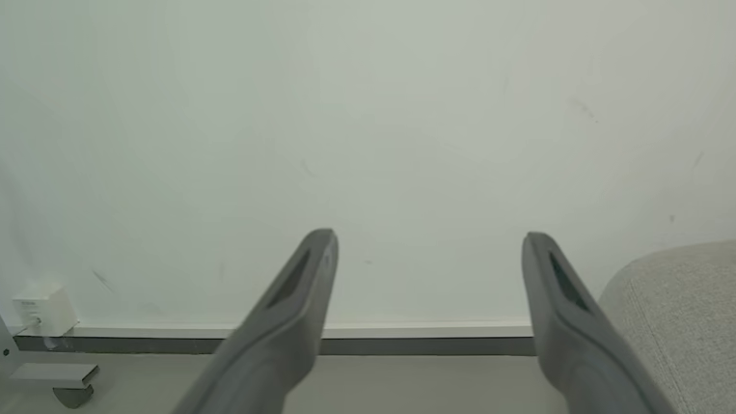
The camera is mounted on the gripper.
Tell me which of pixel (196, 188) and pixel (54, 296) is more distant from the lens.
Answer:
Pixel (54, 296).
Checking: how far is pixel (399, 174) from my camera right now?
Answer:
732 mm.
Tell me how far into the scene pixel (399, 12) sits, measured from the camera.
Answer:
640 mm.
